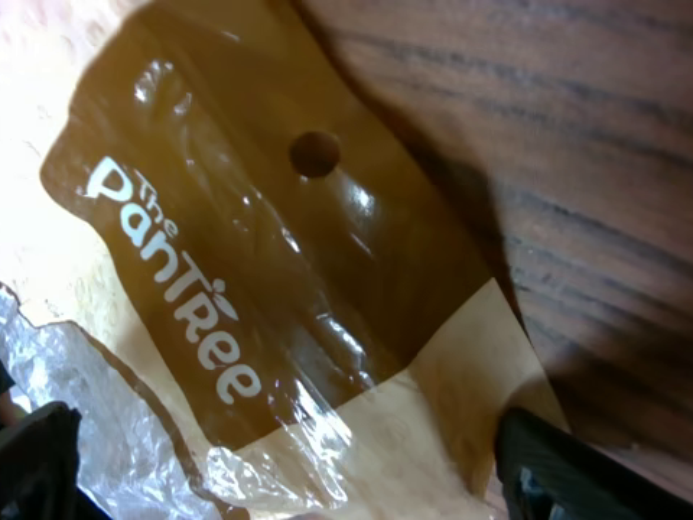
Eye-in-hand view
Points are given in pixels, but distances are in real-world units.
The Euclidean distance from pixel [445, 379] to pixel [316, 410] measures 2.2 centimeters.
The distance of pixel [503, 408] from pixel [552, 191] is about 4.0 centimeters.
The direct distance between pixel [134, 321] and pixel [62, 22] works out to 5.8 centimeters.
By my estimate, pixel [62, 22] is 8.2 centimeters from the camera.
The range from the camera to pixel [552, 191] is 7.2 centimeters.
